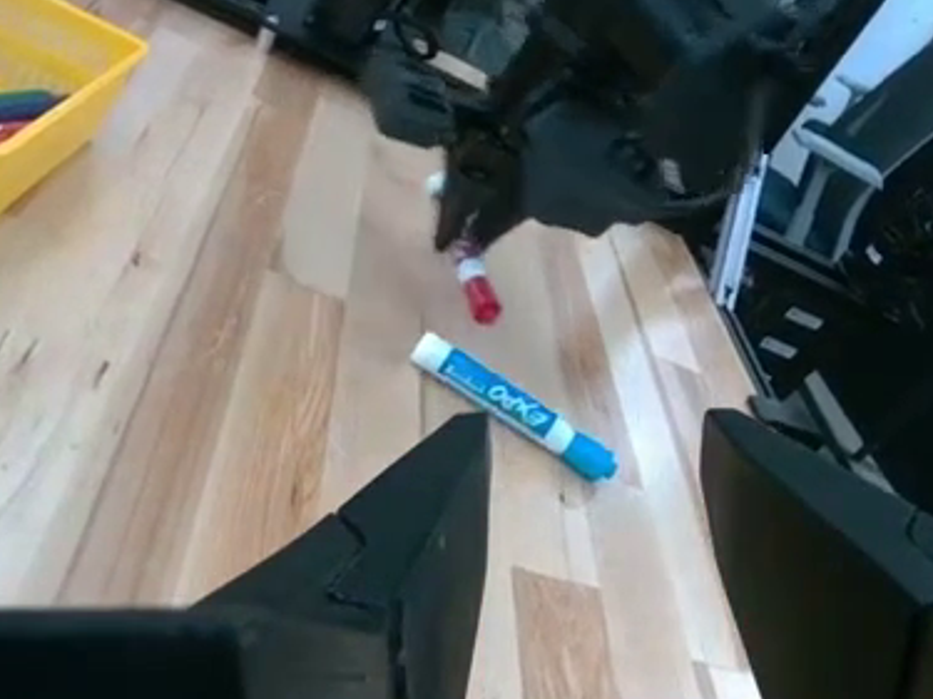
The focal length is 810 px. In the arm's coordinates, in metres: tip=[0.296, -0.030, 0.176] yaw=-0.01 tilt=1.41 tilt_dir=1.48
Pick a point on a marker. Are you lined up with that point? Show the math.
Marker: pixel (439, 356)
Spot straight below the gripper: below the picture
Offset right in the picture ≈ 0.017 m
Offset up in the picture ≈ 0.261 m
Picture right, in the arm's axes = (cos(yaw), sin(yaw)) = (cos(-0.01), sin(-0.01)) = (1.000, -0.010)
Picture up, in the arm's axes = (-sin(yaw), cos(yaw)) = (0.010, 1.000)
Move = offset right × picture right + offset up × picture up = 0.017 × (1.000, -0.010) + 0.261 × (0.010, 1.000) = (0.020, 0.261) m
Goal = tip + move = (0.296, -0.030) + (0.020, 0.261) = (0.316, 0.231) m
Length of the move = √(0.020² + 0.261²) = 0.262 m
Lined up (within 0.02 m)? 0.262 ≥ 0.02, so no
